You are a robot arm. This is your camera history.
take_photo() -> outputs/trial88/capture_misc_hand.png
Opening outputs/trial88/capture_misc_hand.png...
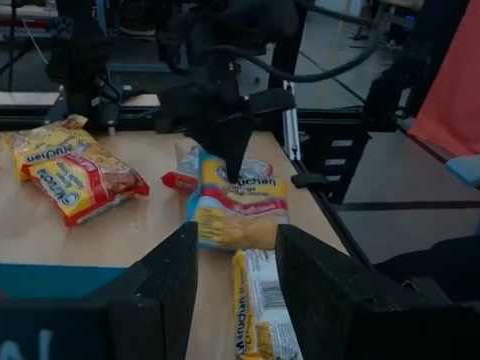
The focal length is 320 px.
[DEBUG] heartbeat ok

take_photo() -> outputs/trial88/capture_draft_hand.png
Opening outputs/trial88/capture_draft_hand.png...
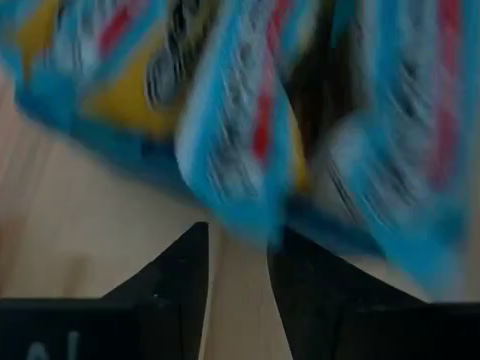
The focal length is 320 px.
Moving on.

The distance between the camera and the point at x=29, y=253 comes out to 6.8in.
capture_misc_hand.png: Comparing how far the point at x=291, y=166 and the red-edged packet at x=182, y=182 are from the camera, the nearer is the red-edged packet at x=182, y=182.
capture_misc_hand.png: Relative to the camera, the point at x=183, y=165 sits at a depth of 18.5in.
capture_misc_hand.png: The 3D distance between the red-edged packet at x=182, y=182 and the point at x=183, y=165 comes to 1.3in.
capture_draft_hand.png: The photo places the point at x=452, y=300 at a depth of 6.7in.
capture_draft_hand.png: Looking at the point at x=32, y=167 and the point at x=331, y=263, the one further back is the point at x=32, y=167.
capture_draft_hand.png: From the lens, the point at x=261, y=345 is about 6.3in away.
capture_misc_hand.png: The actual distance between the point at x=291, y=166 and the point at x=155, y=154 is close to 9.2in.
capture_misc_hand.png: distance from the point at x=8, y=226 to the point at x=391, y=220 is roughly 74.6in
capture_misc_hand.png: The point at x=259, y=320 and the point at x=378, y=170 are 89.5in apart.
